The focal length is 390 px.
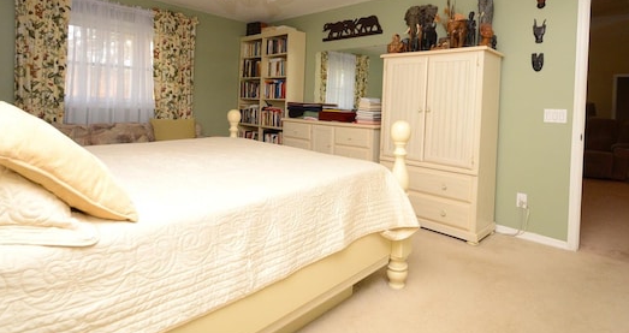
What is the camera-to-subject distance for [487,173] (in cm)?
313

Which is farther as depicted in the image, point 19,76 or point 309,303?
point 19,76

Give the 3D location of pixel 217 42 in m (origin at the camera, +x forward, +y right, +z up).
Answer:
(5.24, -1.28, 1.65)

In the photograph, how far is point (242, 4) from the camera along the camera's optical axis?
4.56 metres

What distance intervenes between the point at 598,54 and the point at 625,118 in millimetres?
1309

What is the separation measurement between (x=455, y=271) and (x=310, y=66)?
3261mm

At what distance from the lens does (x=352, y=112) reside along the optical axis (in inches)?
160

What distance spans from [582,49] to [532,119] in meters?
0.62

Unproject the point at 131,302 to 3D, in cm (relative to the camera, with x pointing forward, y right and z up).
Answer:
(108, -49, -36)

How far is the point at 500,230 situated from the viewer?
10.8 ft

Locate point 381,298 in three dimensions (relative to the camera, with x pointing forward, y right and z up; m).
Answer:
(2.10, 0.37, -0.72)

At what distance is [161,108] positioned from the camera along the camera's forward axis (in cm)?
474

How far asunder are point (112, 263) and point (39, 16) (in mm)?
3940

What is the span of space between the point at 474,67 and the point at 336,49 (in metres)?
2.02

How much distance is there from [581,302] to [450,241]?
1093 millimetres

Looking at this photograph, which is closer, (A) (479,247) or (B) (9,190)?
(B) (9,190)

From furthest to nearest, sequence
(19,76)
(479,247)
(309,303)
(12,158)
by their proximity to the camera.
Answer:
(19,76) > (479,247) > (309,303) > (12,158)

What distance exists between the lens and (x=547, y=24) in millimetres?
2940

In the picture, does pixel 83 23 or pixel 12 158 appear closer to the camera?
pixel 12 158

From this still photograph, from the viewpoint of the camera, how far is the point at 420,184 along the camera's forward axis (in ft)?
10.9

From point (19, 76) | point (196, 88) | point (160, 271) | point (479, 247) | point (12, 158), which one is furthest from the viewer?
point (196, 88)

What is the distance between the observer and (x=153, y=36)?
460cm

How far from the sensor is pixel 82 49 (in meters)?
4.15
